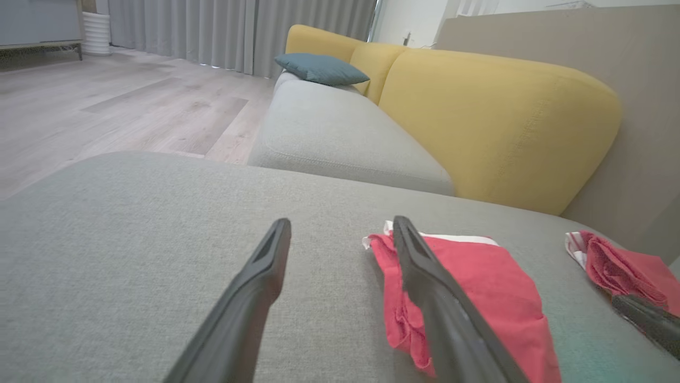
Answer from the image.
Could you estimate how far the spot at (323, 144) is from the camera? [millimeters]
653 mm
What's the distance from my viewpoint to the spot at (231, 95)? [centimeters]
221 cm
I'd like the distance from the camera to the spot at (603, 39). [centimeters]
71 cm
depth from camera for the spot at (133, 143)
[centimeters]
113 cm
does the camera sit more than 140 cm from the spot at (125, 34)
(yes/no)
Yes
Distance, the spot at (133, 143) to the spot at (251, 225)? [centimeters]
121 cm
